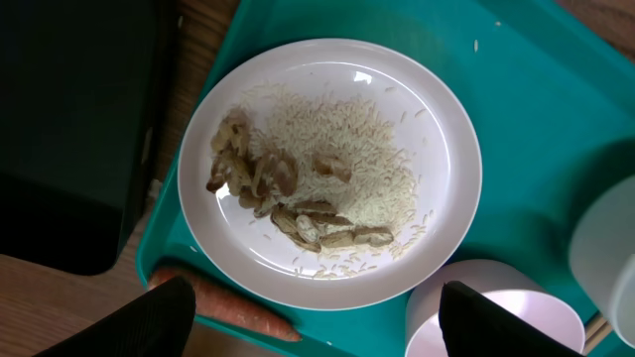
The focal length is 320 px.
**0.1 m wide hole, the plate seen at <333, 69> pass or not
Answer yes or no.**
no

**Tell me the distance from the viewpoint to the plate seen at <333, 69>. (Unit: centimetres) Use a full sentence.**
The distance between the lens and the plate seen at <333, 69> is 18.2 cm.

